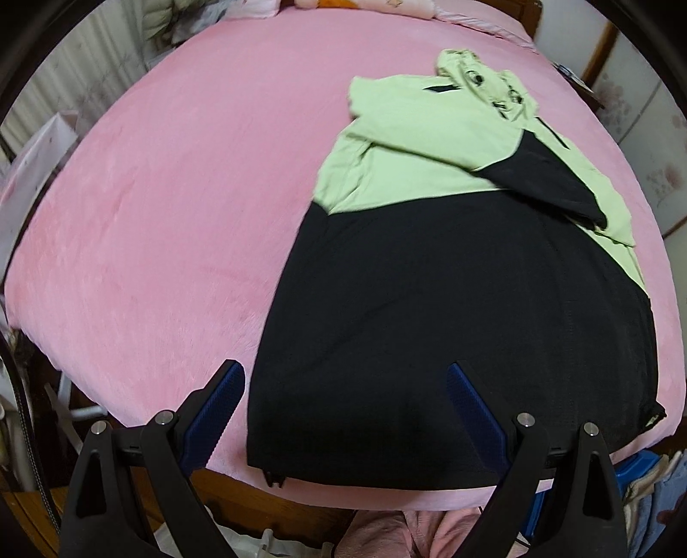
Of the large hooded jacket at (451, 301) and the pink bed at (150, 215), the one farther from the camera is the pink bed.
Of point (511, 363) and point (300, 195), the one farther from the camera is point (300, 195).
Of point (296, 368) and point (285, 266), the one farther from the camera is point (285, 266).
